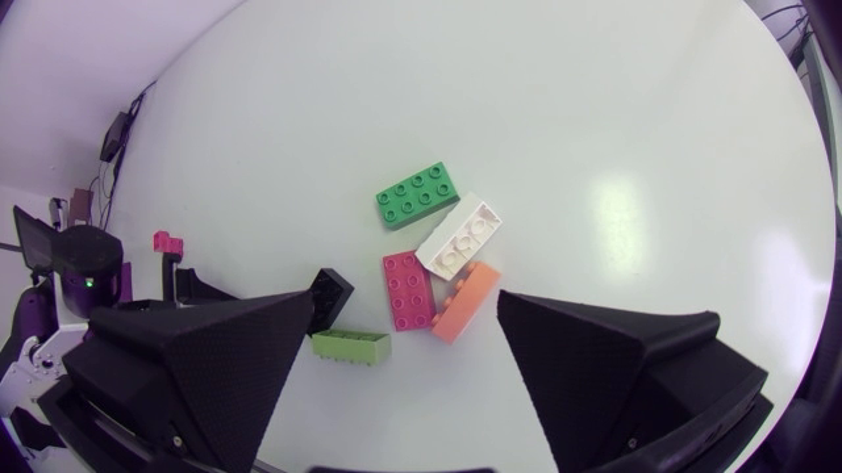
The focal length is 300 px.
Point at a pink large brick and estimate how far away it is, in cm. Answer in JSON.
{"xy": [408, 276], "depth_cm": 23.2}
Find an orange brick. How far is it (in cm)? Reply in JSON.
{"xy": [475, 287], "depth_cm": 20.3}
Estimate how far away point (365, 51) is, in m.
0.307
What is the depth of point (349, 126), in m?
0.295
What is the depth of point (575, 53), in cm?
22.7
